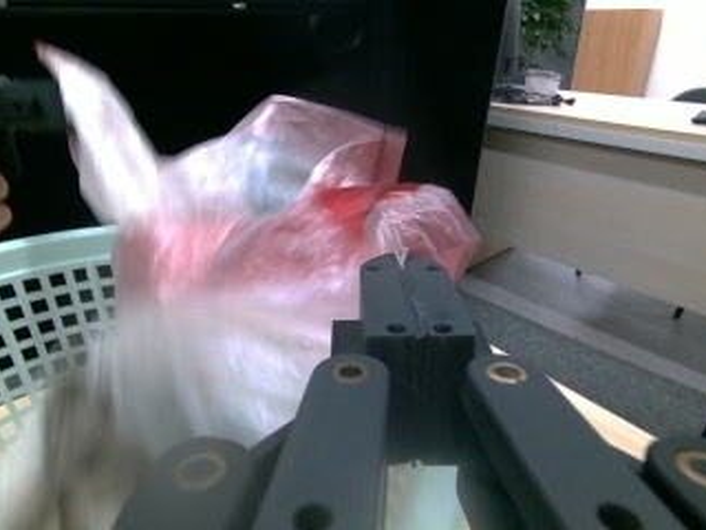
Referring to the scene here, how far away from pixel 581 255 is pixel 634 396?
0.47 meters

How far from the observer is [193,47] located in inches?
48.95

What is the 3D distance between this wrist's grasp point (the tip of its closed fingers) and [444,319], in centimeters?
2.9

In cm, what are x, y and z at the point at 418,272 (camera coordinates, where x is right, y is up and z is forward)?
(1.5, -0.2, 10.9)

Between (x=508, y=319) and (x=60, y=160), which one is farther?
(x=508, y=319)

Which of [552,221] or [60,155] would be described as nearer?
[60,155]

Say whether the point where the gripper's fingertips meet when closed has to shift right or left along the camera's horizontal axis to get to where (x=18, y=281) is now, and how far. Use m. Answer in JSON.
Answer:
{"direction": "left", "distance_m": 0.185}

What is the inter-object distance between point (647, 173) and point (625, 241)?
0.724 feet

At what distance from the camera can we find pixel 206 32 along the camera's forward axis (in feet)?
4.11

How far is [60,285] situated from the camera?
26.5 centimetres

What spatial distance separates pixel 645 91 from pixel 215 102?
12.171ft

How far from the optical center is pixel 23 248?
0.828 feet

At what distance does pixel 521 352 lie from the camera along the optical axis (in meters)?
1.60

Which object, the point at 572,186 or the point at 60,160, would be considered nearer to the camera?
the point at 60,160

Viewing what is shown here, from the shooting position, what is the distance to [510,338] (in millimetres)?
1671

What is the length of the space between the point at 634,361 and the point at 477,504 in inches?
68.96

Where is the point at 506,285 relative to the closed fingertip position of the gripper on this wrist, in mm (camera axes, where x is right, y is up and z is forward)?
(628, -81, 1875)

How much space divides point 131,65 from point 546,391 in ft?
4.34

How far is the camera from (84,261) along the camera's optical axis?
267mm

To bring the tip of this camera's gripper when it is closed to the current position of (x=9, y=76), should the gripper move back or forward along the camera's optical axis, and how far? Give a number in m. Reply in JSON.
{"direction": "forward", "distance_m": 0.889}

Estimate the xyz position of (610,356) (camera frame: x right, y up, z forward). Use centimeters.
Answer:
(85.1, -30.3, 157.4)

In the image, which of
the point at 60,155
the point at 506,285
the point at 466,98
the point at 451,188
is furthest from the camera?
the point at 506,285

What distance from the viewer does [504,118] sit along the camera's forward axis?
1.63 meters

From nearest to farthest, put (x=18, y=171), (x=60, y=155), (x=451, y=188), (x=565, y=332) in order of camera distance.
(x=18, y=171) < (x=60, y=155) < (x=451, y=188) < (x=565, y=332)

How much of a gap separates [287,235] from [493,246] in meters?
2.10

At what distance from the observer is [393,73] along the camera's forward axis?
1502 millimetres

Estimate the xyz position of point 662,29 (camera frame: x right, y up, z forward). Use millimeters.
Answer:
(2351, 1783, 3584)
